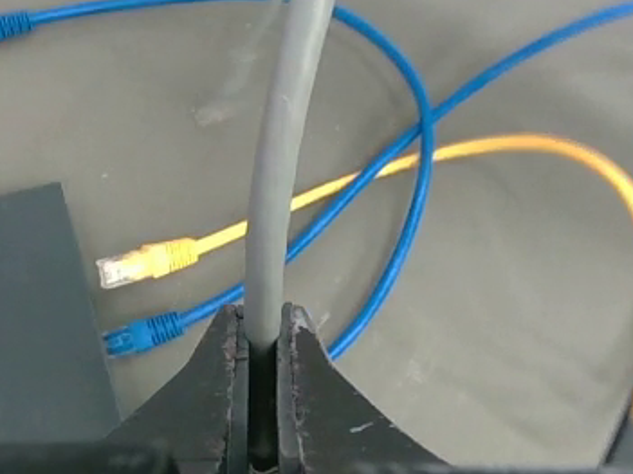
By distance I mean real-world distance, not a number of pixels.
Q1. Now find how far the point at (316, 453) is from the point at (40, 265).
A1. 0.235m

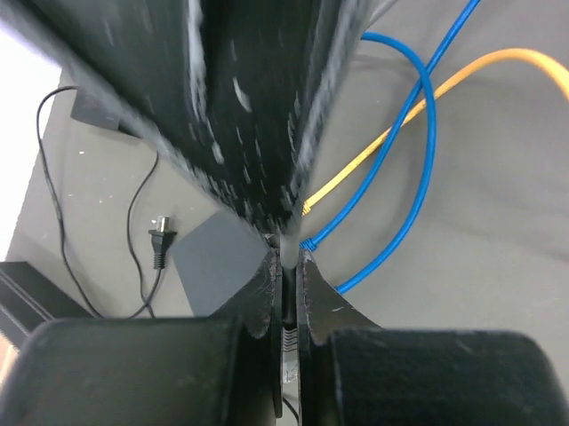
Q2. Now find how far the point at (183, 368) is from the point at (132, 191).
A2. 0.432m

